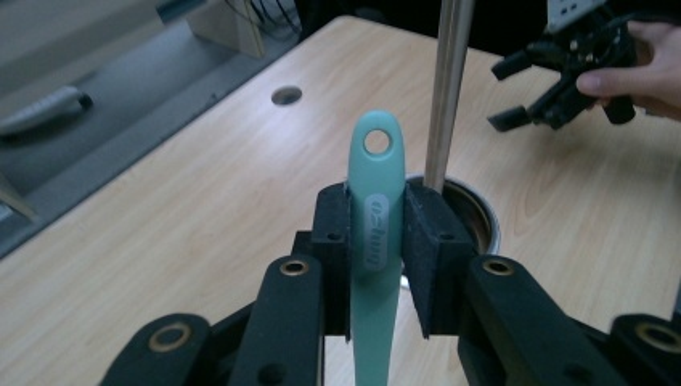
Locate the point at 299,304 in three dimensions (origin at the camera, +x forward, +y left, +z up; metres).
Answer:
(0.061, 0.007, -0.019)

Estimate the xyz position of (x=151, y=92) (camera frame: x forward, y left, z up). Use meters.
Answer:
(1.748, 0.953, 0.508)

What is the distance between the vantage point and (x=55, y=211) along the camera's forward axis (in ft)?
4.384

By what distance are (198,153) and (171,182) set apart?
5.6 centimetres

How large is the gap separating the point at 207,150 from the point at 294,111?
0.447ft

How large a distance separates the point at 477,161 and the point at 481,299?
0.390m

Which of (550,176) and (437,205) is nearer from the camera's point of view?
(437,205)

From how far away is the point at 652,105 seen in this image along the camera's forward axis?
1.083 feet

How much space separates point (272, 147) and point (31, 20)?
3.806 ft

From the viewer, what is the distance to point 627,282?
319mm

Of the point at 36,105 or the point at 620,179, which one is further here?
the point at 36,105

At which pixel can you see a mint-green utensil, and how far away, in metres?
(375, 234), 0.099 metres

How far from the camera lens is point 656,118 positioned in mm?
430

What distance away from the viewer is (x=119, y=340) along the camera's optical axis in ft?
1.115

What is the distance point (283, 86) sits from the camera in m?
0.559

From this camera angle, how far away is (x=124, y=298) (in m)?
0.367

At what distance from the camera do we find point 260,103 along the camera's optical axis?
21.26 inches

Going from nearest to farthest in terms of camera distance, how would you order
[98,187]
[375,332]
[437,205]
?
[437,205]
[375,332]
[98,187]
